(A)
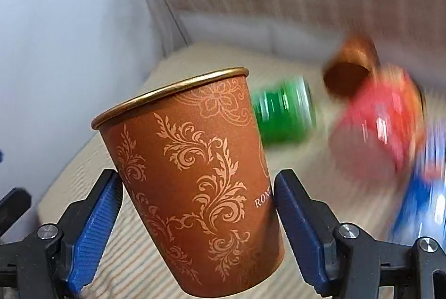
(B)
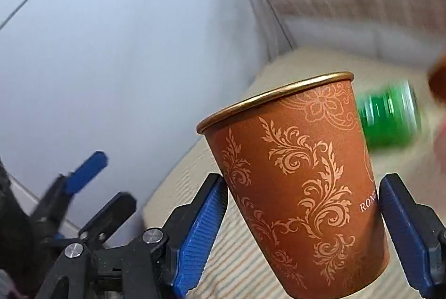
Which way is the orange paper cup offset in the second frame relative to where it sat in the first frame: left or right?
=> Right
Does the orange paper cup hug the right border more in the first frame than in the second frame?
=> No
